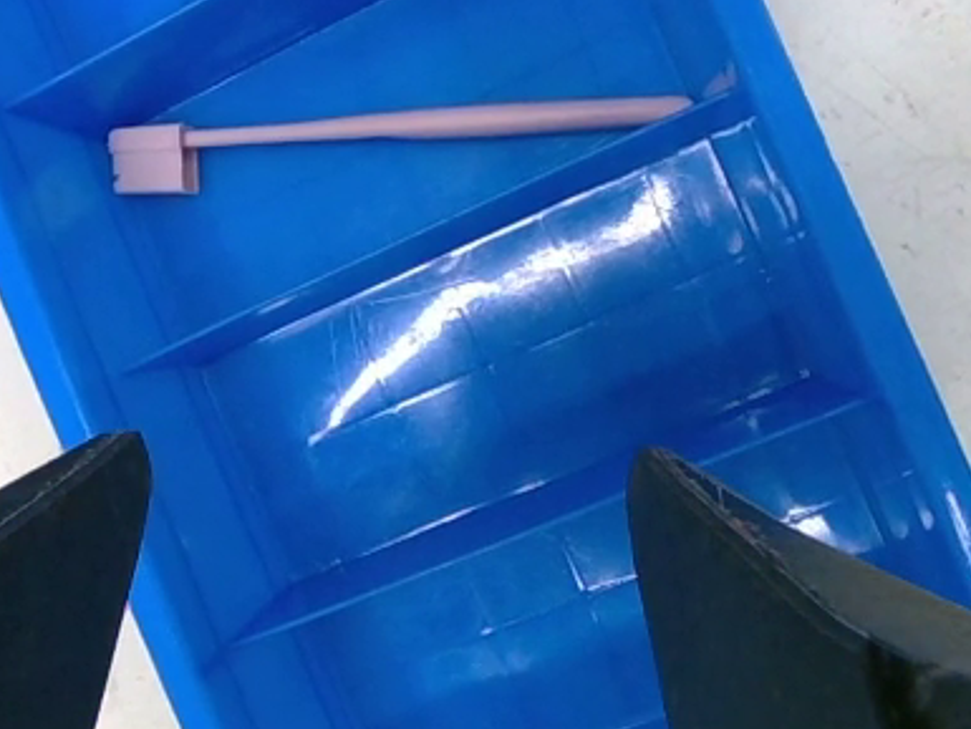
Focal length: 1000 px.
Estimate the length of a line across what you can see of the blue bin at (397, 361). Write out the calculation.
True size ≈ 19.4 cm
Edge pixels: (57, 421), (801, 96)
Size in pixels = √((801 - 57)² + (421 - 96)²) = 812 px
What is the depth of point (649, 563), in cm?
13.5
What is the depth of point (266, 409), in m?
0.327
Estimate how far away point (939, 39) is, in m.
0.290
